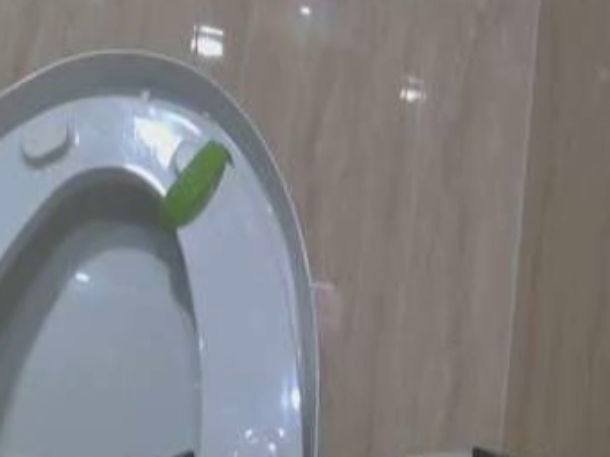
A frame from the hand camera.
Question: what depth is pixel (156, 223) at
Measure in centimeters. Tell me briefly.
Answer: Maybe 52.7 centimetres.

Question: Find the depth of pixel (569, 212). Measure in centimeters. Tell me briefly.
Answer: Approximately 75.2 centimetres.

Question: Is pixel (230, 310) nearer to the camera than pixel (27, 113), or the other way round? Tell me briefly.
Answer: Should be pixel (230, 310).

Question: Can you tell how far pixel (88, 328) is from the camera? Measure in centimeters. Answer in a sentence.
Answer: It's about 51.6 centimetres away.

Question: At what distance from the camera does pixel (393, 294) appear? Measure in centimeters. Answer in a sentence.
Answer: The depth is 77.6 centimetres.

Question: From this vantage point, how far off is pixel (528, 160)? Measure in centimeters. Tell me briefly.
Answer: 82.7 centimetres from the camera.

